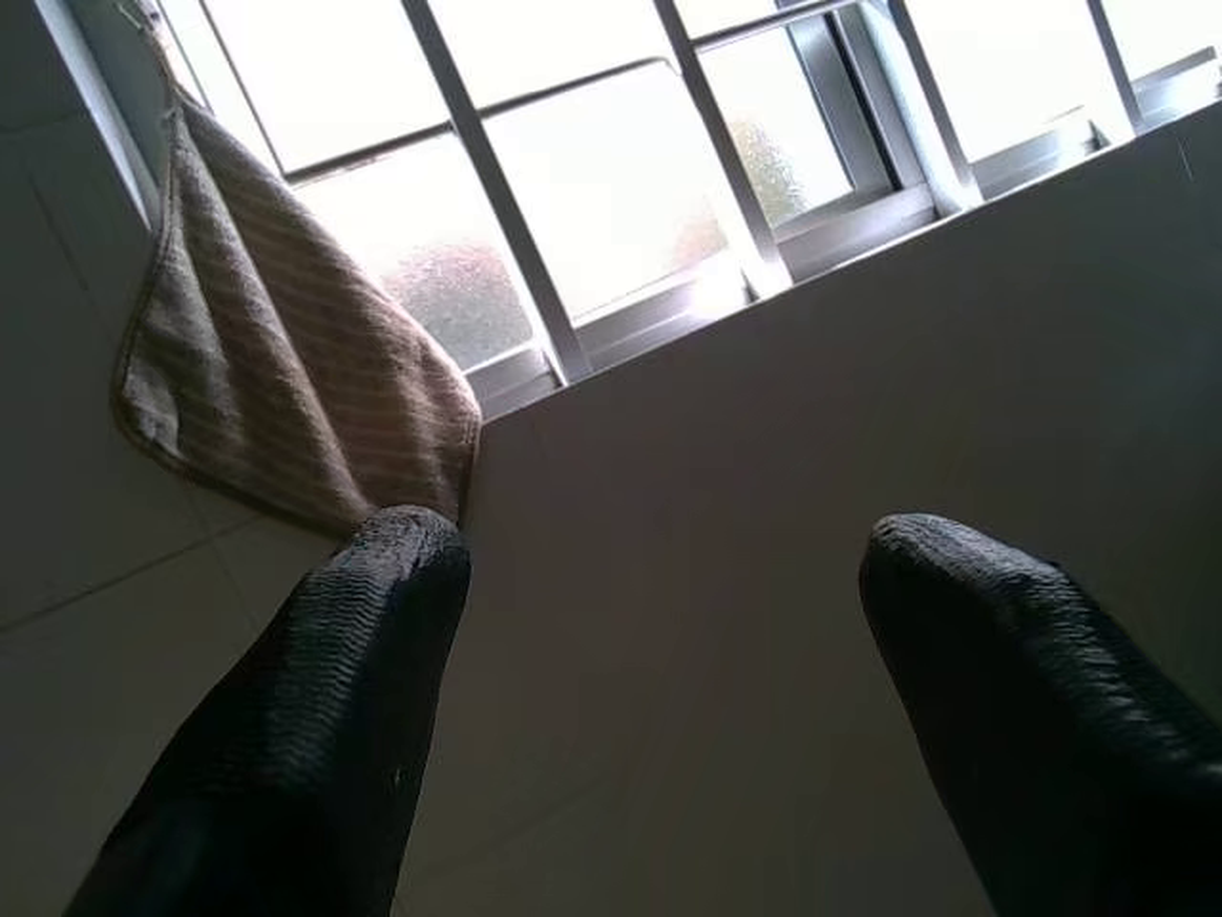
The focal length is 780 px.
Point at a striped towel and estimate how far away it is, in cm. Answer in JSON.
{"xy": [277, 381], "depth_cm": 42.7}
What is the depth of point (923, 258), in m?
0.54
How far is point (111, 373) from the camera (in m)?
0.40
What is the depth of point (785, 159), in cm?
64.0
